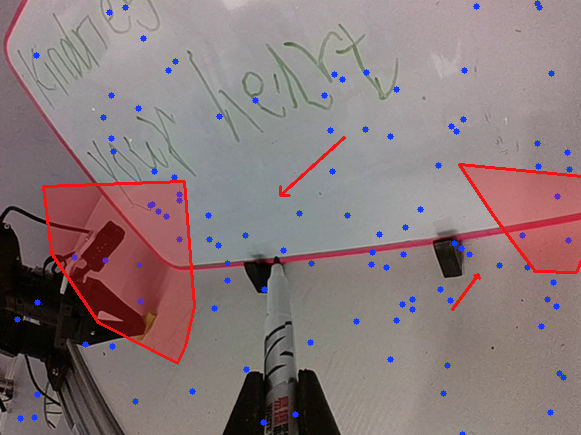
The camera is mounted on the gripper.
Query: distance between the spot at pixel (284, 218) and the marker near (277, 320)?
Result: The marker near (277, 320) lies at a distance from the spot at pixel (284, 218) of about 13.9 cm.
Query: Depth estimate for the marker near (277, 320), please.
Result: The image puts the marker near (277, 320) at a depth of 10.9 cm.
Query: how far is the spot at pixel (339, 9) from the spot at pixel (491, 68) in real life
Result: The spot at pixel (339, 9) lies at a distance from the spot at pixel (491, 68) of about 7.4 cm.
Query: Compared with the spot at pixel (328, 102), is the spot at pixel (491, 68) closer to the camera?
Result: Yes.
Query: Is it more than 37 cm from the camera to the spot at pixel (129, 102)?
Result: No.
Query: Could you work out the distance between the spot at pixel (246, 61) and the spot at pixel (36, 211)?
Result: Straight-line distance, the spot at pixel (246, 61) to the spot at pixel (36, 211): 66.5 cm.
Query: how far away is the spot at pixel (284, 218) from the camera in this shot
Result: The estimated depth of the spot at pixel (284, 218) from the camera is 24.3 cm.
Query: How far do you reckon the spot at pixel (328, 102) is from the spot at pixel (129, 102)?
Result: The direct distance between the spot at pixel (328, 102) and the spot at pixel (129, 102) works out to 13.6 cm.
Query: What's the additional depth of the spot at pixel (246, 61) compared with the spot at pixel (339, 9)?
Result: The depth gap between the spot at pixel (339, 9) and the farther spot at pixel (246, 61) is 3.3 cm.
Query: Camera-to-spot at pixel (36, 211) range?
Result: The scene depth at the spot at pixel (36, 211) is 57.9 cm.
